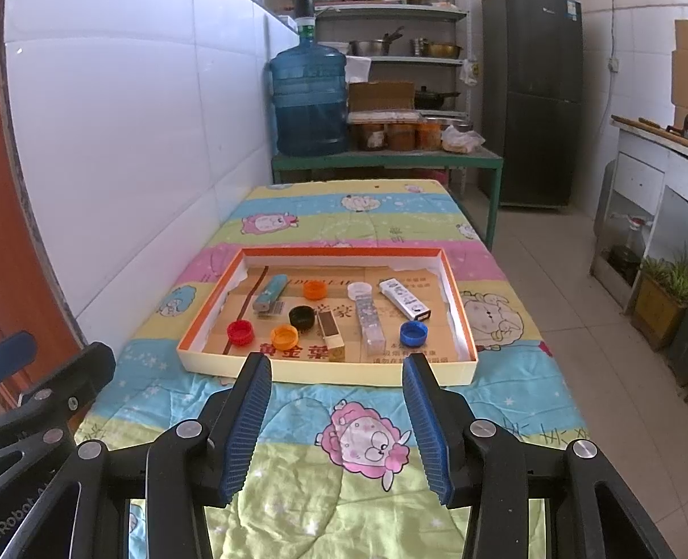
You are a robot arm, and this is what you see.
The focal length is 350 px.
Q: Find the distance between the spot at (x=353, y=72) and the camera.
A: That's 132.8 cm.
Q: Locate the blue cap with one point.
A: (x=413, y=333)
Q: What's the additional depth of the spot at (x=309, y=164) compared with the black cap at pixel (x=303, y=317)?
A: The spot at (x=309, y=164) sits 74.2 cm further back.
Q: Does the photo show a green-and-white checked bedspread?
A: No.
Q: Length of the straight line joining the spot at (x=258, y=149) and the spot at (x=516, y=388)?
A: It comes to 94.9 cm.
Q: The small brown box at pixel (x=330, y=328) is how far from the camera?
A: Close to 37.4 cm.
